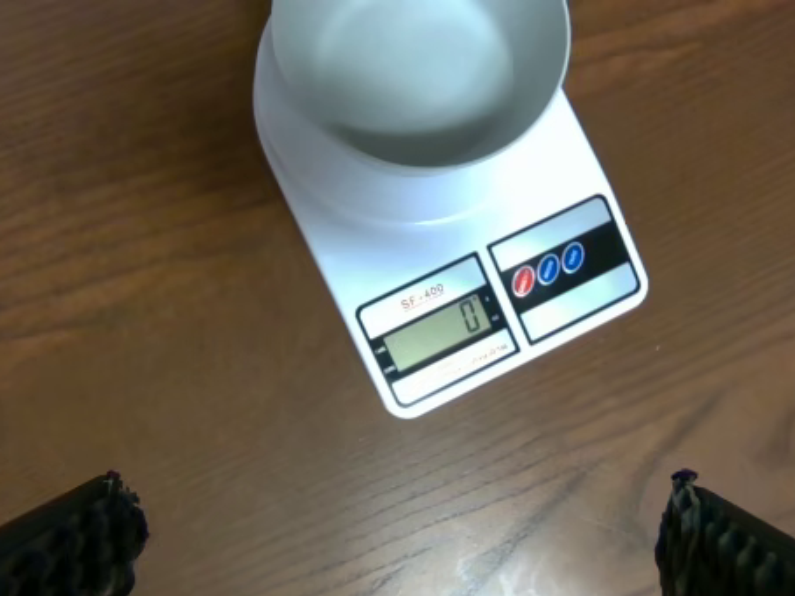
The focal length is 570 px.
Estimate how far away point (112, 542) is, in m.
0.09
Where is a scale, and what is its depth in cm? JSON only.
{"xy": [480, 263], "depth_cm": 28.6}
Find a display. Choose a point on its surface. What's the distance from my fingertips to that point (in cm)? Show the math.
Where the fingertips would meet: pixel (400, 518), depth: about 9.5 cm
Display: pixel (457, 323), depth: about 28.5 cm
Forward = object depth - fingertip depth = 28.5 - 9.5 = 19.0 cm
Right of the fingertips: about 2.7 cm
Down from the fingertips: about -3.0 cm
Straight-line distance = sqrt(forward^2 + right^2 + down^2) = sqrt(19.0^2 + 2.7^2 + (-3.0)^2) = 19.4 cm
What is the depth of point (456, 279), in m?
0.28
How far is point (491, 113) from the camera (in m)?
0.26
